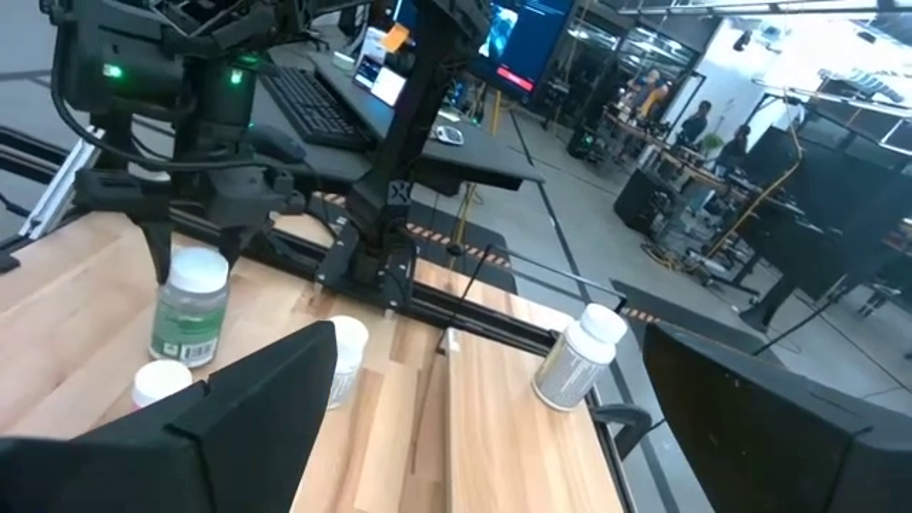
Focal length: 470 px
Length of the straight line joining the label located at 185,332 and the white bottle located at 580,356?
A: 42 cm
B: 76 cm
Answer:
A
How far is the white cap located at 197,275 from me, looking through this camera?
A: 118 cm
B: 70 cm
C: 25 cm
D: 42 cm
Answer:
D
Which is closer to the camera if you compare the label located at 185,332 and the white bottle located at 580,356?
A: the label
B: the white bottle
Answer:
A
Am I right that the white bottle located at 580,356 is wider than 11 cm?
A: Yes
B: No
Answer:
B
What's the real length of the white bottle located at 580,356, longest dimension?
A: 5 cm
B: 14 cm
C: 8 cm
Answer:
B
